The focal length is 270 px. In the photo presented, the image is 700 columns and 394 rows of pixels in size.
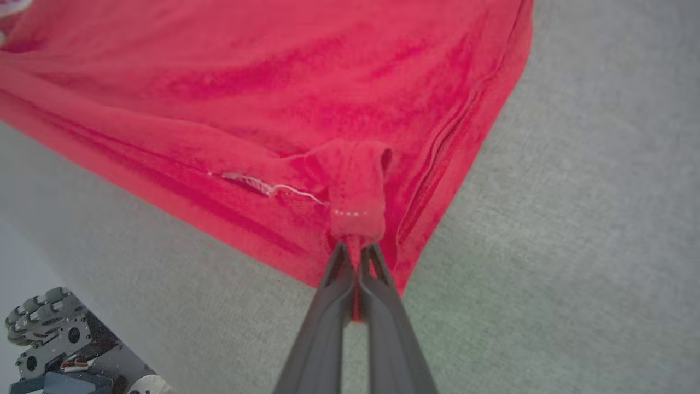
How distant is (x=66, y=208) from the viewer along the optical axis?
0.205m

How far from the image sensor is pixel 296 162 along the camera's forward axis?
5.89 inches

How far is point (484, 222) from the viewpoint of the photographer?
143mm

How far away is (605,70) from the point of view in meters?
0.150

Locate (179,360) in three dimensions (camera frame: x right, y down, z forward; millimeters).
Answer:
(-110, 109, 172)

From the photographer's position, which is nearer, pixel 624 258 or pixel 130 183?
pixel 624 258

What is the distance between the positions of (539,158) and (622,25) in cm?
10.6

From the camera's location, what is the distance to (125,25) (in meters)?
0.195

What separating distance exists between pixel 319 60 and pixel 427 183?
0.098 meters

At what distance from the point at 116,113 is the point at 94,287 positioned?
12.7 cm

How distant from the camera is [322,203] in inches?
5.61

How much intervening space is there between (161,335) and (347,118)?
0.614 ft

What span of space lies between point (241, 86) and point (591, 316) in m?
0.231

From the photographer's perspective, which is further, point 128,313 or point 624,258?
point 128,313

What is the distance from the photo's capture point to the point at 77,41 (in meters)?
0.201

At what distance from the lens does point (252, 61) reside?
16.8 cm

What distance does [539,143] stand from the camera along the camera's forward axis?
0.146m

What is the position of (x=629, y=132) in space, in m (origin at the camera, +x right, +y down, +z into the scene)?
(0.154, -0.034, 0.142)

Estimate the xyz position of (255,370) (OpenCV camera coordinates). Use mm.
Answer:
(-56, 106, 160)

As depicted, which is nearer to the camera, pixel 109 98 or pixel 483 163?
pixel 483 163

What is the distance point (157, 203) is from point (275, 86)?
0.107 meters
